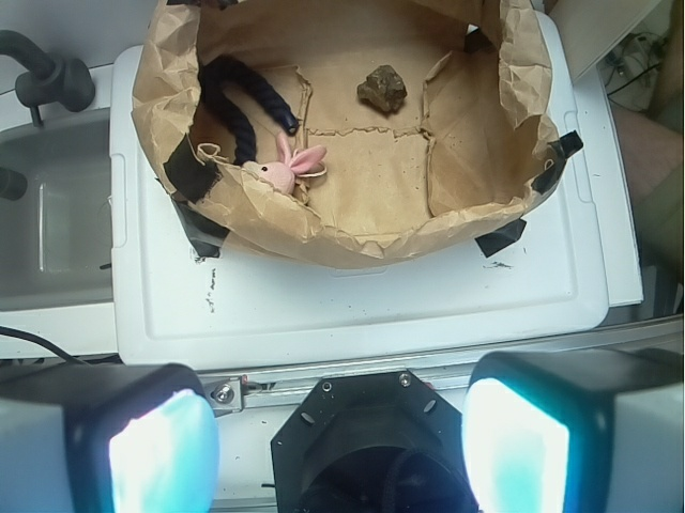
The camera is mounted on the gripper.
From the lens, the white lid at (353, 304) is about 28.6 centimeters away.
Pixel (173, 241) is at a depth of 29.7 centimeters.
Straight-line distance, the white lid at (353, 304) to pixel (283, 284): 6.0 centimeters.
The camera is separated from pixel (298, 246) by 17.7 centimeters.
